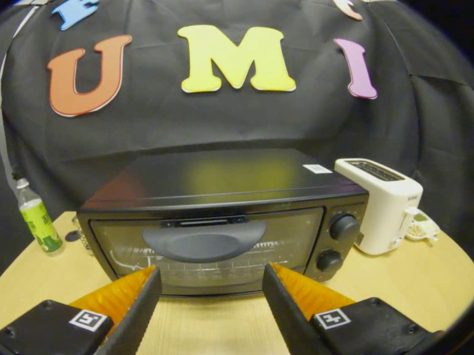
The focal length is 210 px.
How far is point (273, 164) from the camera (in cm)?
28.6
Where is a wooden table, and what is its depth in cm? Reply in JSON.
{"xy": [207, 338], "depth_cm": 21.0}
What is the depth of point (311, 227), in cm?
20.1
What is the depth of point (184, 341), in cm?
20.6
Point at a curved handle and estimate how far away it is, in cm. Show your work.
Location: (204, 241)
Opposite edges: (150, 247), (260, 240)
Size in pixels = √((260 − 150)² + (247 − 240)²) = 110 px
Actual size ≈ 9.6 cm
Distance from the camera = focal length × actual size ÷ size in pixels = 210 × 9.6 ÷ 110 = 18.3 cm
